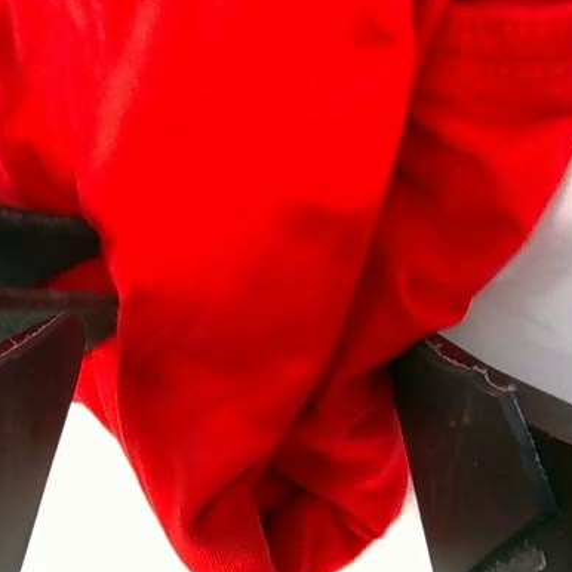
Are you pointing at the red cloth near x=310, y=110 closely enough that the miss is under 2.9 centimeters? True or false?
false
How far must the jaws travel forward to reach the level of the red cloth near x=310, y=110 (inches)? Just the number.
0.6
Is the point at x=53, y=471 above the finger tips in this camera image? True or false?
false
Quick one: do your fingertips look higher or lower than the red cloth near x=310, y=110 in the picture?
lower
